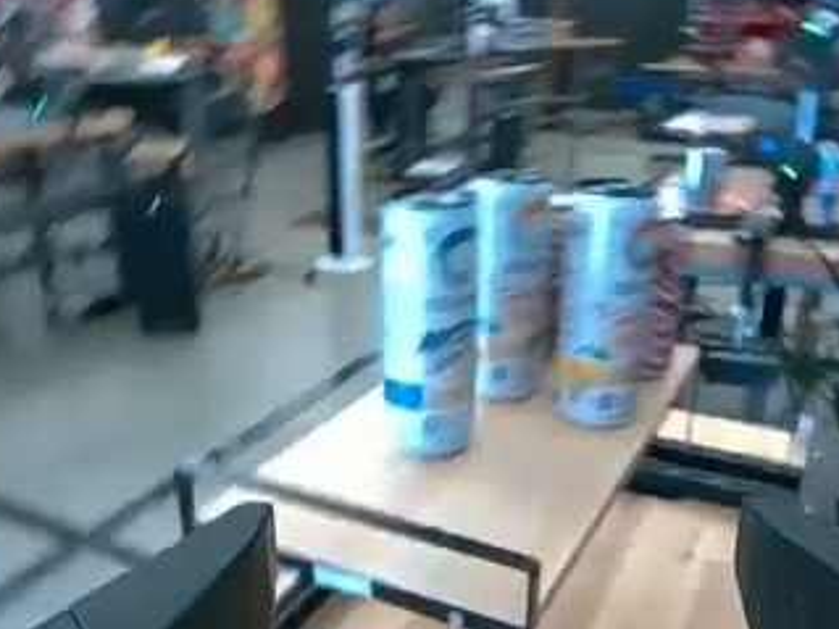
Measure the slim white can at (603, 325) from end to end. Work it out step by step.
Actual span: about 15.8 cm
Endpoints: (593, 424), (618, 183)
Span in the image = sqrt((618 - 593)^2 + (424 - 183)^2) = 242 px
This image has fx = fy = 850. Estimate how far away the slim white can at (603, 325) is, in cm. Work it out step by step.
Depth = focal length * actual span / span in the image = 850 * 15.8 / 242 = 55.5 cm
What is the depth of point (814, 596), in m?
0.086
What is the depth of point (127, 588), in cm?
8.1
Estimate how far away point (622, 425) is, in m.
0.578
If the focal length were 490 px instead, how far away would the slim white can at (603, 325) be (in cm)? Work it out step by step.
Depth = focal length * actual span / span in the image = 490 * 15.8 / 242 = 32.0 cm
